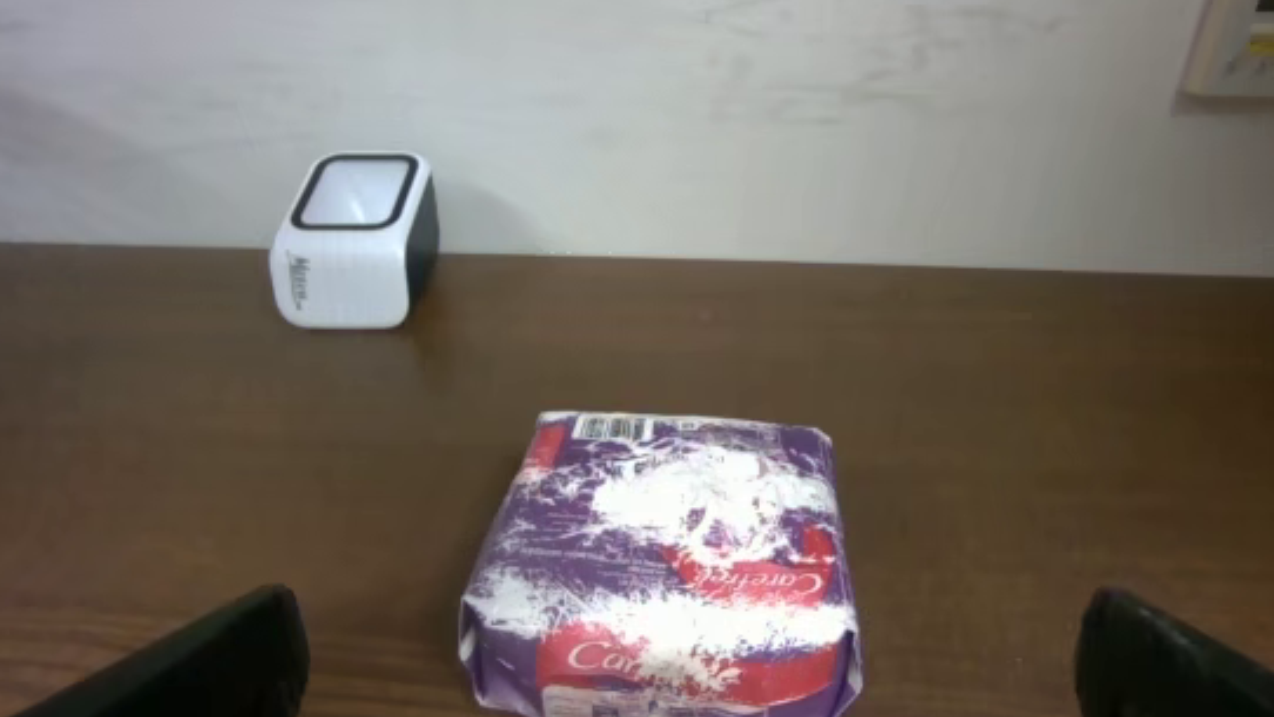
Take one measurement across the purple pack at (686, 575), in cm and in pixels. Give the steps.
Real size ≈ 12.3 cm
Opposite edges: (479, 562), (849, 586)
Size in the image = √((849 - 479)² + (586 - 562)²) = 371 px
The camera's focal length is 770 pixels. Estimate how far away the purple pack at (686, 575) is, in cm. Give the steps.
Depth = focal length × real size / size in the image = 770 × 12.3 / 371 = 25.5 cm
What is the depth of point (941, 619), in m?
0.310
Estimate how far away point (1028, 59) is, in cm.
54.3
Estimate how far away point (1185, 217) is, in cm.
59.6
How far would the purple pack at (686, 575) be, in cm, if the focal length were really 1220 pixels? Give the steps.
Depth = focal length × real size / size in the image = 1220 × 12.3 / 371 = 40.4 cm
